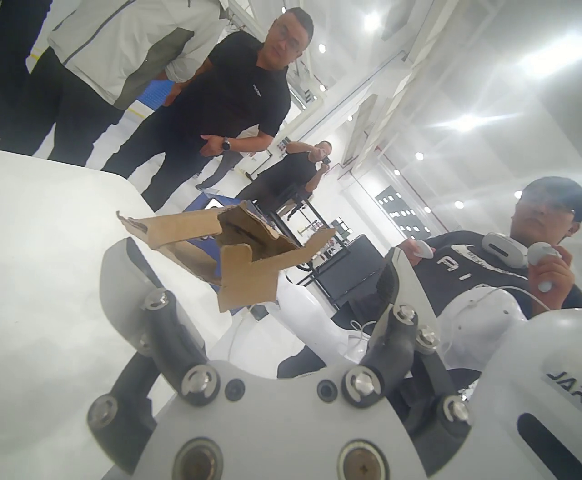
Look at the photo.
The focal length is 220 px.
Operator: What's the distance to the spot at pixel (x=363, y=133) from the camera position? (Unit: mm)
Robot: 6502 mm.
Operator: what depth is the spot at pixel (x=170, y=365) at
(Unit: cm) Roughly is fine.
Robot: Approximately 6 cm.
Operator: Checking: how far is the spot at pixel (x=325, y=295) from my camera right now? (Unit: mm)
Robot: Somewhere near 4820 mm.
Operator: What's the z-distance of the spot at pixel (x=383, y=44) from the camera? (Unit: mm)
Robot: 4360 mm from the camera.
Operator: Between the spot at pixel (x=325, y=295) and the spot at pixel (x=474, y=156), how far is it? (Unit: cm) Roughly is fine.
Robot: Just about 447 cm.
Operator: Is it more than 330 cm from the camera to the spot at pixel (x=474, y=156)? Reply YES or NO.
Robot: YES
